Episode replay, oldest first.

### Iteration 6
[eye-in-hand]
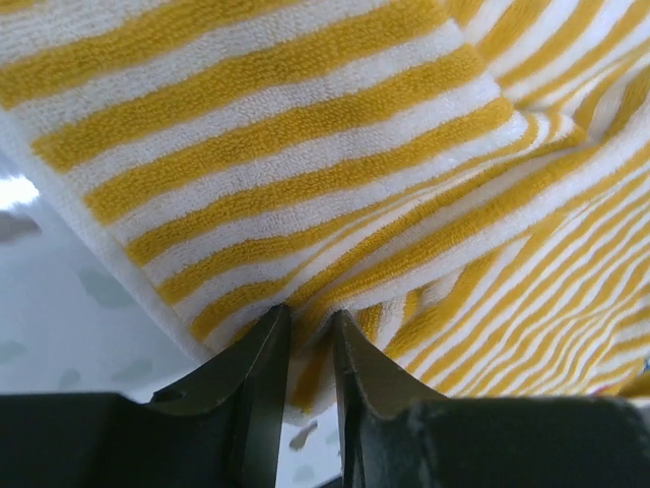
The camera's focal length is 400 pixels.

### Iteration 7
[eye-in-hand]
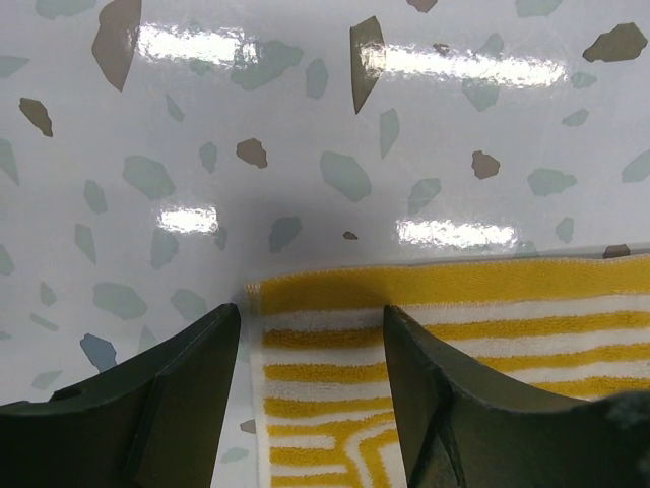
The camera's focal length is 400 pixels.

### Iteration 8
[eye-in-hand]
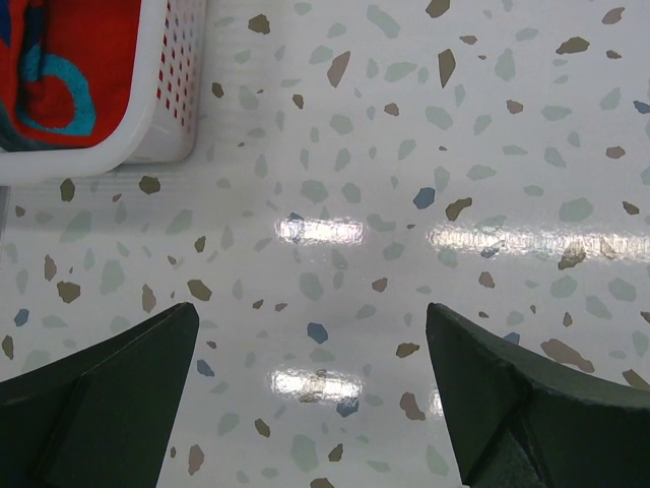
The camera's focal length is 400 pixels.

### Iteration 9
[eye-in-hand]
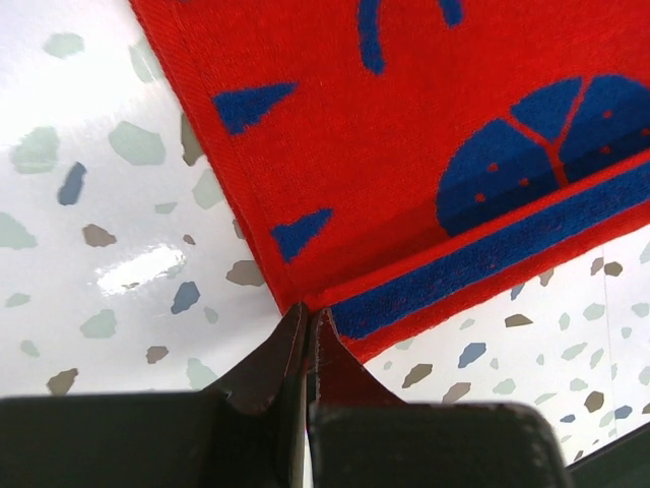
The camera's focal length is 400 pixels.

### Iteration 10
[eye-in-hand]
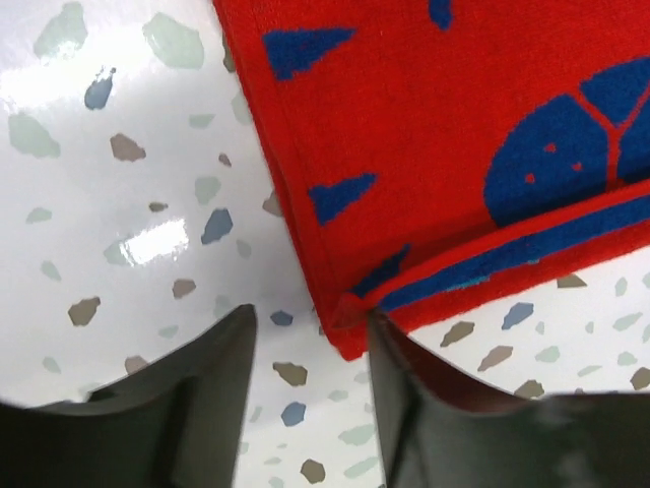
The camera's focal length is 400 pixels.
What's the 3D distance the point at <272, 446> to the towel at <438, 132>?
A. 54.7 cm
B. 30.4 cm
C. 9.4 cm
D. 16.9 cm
D
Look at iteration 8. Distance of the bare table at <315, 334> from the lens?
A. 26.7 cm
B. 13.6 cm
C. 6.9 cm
A
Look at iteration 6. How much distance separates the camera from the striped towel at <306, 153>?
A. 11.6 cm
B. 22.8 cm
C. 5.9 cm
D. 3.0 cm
A
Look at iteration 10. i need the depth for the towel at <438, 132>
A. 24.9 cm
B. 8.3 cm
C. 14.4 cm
C
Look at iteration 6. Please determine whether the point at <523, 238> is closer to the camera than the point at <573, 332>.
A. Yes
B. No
A
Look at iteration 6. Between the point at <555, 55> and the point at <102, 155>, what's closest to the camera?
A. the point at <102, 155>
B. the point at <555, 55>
A
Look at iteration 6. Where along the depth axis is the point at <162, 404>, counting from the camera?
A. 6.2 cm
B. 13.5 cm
A
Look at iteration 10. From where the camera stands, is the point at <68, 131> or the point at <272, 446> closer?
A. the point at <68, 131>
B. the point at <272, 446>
A
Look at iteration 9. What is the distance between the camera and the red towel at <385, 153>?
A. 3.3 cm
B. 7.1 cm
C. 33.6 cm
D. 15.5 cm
D
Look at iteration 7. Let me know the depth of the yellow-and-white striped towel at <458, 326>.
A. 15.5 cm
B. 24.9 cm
A
